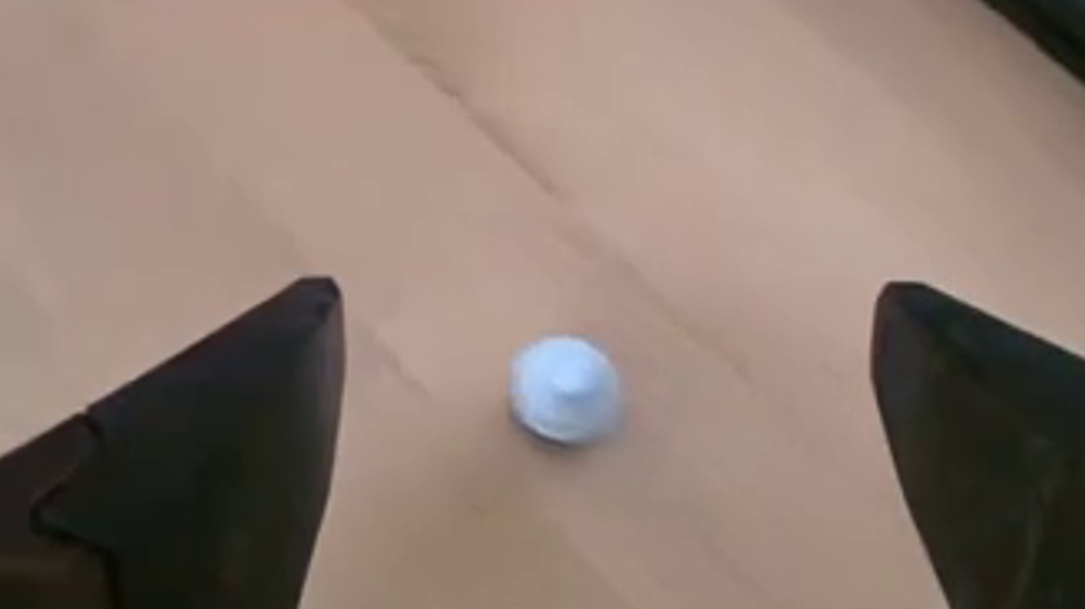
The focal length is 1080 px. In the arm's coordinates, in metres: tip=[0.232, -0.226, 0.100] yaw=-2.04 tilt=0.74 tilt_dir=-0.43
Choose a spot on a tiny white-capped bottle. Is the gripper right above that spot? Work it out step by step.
Tiny white-capped bottle: pixel (560, 385)
Spot straight below the gripper: (573, 487)
Gap right in the picture ≈ -0.003 m
Gap up in the picture ≈ 0.014 m
Picture right, in the arm's axes = (cos(yaw), sin(yaw)) = (cos(-2.04), sin(-2.04)) = (-0.452, -0.892)
Picture up, in the arm's axes = (-sin(yaw), cos(yaw)) = (0.892, -0.452)
Move = gap right × picture right + gap up × picture up = -0.003 × (-0.452, -0.892) + 0.014 × (0.892, -0.452) = (0.014, -0.004) m
New position = tip + move = (0.232, -0.226) + (0.014, -0.004) = (0.246, -0.230) m
Length of the move = √(0.014² + (-0.004)²) = 0.015 m
Lined up (within 0.02 m)? 0.015 < 0.02, so yes
